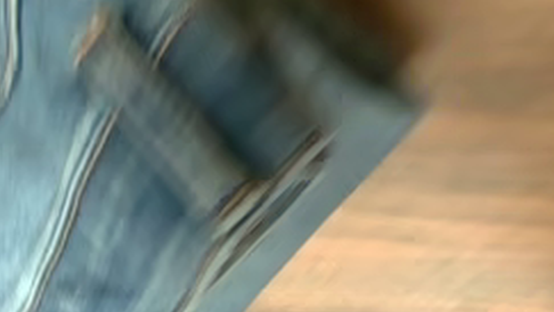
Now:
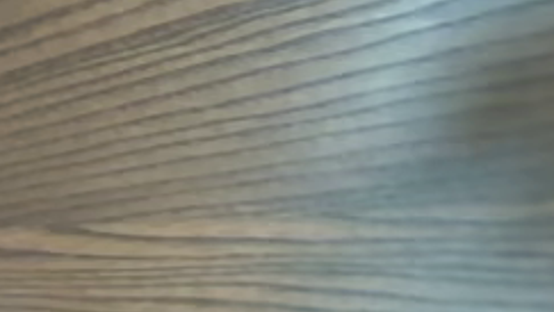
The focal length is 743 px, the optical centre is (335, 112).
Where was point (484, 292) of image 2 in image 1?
out of view
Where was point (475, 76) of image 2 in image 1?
out of view
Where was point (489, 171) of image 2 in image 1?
out of view
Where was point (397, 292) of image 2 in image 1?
out of view
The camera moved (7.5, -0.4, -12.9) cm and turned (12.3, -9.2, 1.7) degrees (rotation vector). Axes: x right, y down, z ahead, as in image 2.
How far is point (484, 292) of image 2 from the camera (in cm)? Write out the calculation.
In image 1: out of view, so can't triangulate
Depth by eye ≈ 31.5 cm
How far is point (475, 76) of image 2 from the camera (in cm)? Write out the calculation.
In image 1: out of view, so can't triangulate
Depth by eye ≈ 30.2 cm
